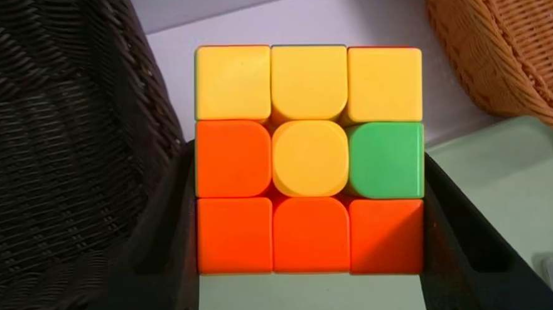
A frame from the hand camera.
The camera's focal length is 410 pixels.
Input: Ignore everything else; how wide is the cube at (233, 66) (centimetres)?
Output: I'd say 2 centimetres.
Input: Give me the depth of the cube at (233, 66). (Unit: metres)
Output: It's about 0.11 metres away.
